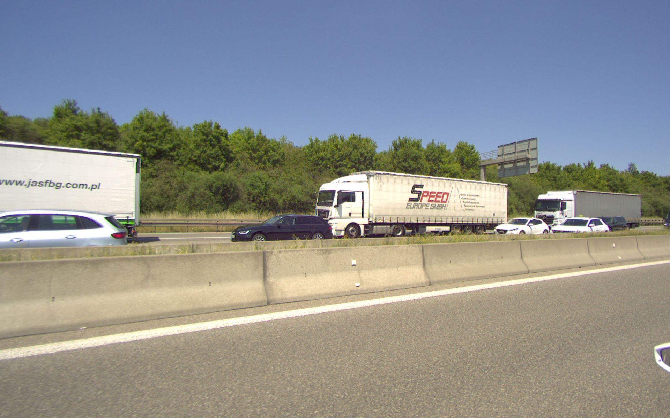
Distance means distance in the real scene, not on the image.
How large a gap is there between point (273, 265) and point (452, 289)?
342 centimetres

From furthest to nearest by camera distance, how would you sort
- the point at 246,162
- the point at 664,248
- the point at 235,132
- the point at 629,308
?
the point at 235,132, the point at 246,162, the point at 664,248, the point at 629,308

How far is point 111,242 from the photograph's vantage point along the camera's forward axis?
7.33 meters

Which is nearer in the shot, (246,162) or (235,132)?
(246,162)

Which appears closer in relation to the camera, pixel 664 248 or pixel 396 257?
pixel 396 257

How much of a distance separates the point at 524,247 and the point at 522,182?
58.7 meters

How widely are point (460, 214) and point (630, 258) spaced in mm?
14205

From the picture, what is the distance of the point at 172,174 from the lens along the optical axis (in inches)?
1412

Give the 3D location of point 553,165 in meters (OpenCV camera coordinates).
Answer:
(45.34, -9.36, 72.16)

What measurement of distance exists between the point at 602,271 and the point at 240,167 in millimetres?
35833

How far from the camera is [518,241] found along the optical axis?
9247mm

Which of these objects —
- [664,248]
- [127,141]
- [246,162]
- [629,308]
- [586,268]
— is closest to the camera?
[629,308]

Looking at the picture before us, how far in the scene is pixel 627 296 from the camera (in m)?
6.41

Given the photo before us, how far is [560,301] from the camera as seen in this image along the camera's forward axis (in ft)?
19.4

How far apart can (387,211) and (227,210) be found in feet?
61.5

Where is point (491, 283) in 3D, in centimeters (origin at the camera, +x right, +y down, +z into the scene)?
(325, 146, 729)

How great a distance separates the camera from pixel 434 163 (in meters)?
59.4

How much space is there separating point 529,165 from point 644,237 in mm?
24508

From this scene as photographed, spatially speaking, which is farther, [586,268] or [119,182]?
[119,182]

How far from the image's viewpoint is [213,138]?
1554 inches

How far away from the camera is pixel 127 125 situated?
40.8m

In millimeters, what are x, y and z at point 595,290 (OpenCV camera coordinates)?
(5093, 1497, 6775)

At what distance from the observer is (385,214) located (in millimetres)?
22247
